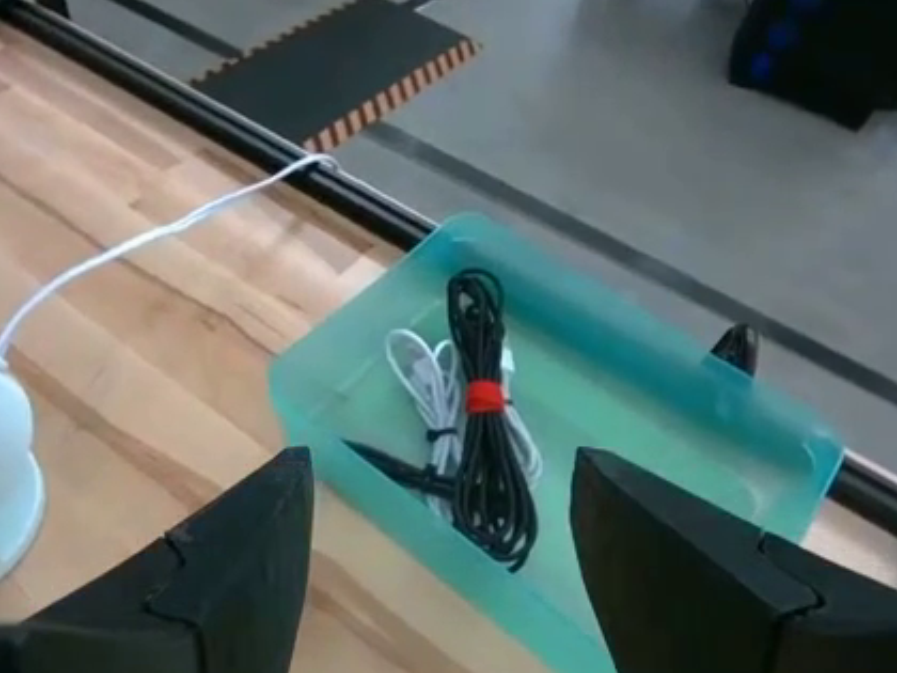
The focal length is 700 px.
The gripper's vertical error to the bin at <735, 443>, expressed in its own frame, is 131 mm down.
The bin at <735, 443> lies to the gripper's right.
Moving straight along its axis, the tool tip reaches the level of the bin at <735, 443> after 273 mm.
